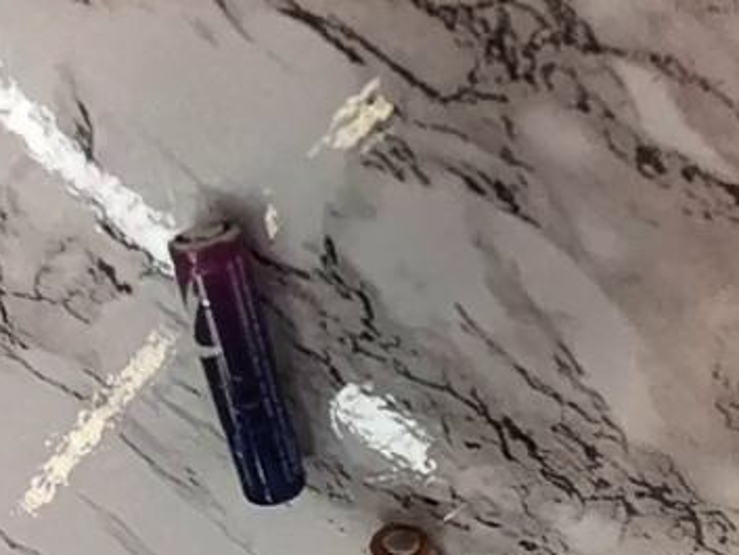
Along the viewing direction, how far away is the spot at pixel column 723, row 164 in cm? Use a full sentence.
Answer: The depth at the spot at pixel column 723, row 164 is 8.6 cm.
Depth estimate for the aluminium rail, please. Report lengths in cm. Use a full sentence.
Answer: No aluminium rail in view, so I can't say.
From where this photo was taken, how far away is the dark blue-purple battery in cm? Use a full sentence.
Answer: From the lens, the dark blue-purple battery is about 9.6 cm away.
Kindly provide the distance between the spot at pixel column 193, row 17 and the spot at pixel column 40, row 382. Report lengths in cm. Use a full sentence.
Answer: The distance from the spot at pixel column 193, row 17 to the spot at pixel column 40, row 382 is 6.6 cm.
